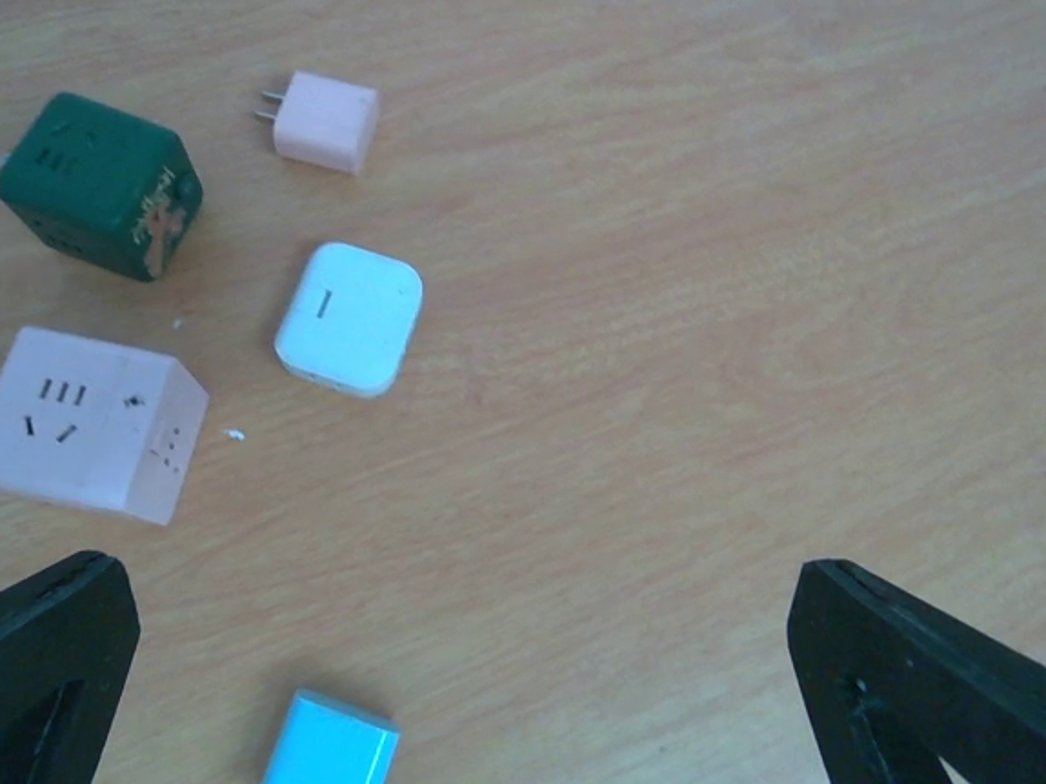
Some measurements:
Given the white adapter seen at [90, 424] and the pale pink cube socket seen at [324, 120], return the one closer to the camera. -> white adapter
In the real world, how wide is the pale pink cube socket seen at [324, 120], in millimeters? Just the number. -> 46
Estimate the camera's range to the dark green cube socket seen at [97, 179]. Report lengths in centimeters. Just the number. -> 29.0
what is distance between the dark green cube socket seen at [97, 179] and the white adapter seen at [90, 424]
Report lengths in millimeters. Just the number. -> 104
